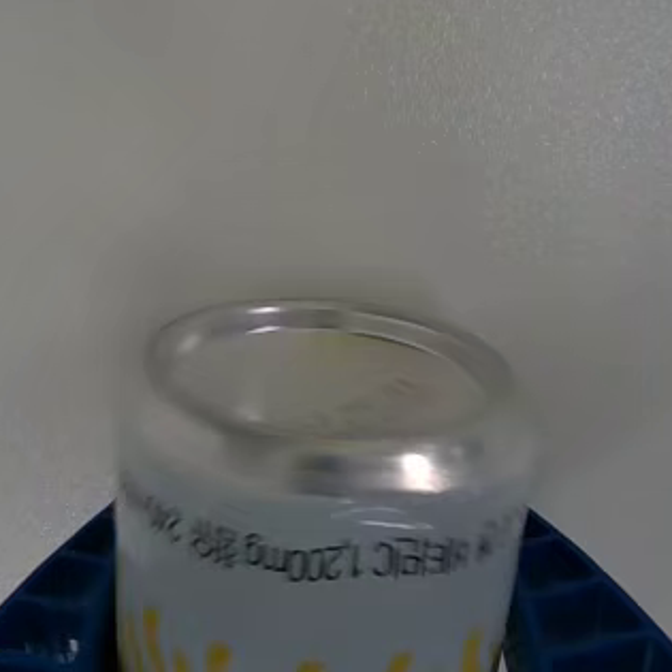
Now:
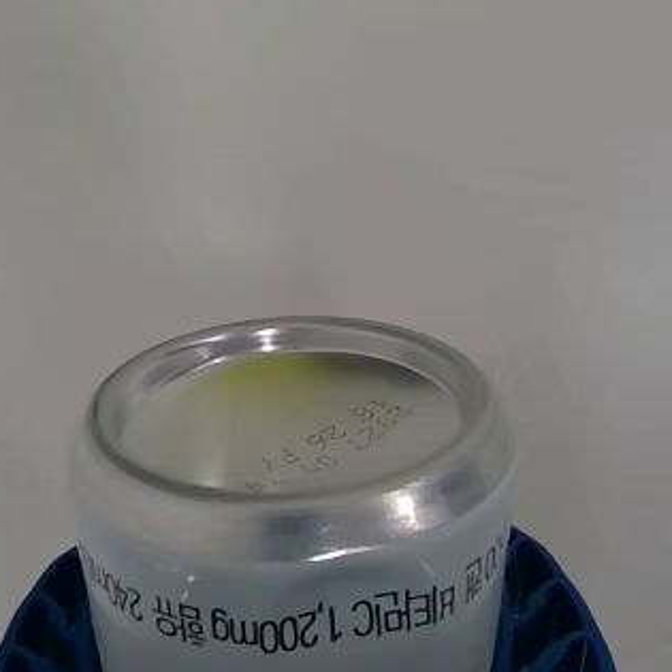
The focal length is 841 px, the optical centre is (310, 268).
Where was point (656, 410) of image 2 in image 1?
out of view
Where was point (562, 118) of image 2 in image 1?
out of view
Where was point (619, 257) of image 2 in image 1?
out of view
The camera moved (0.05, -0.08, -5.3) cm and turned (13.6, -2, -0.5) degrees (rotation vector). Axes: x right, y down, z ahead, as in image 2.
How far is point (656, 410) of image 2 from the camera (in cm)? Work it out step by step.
Match in image 1: out of view, so can't triangulate
Depth by eye ≈ 17.0 cm
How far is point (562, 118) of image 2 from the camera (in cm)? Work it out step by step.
Match in image 1: out of view, so can't triangulate
Depth by eye ≈ 17.1 cm
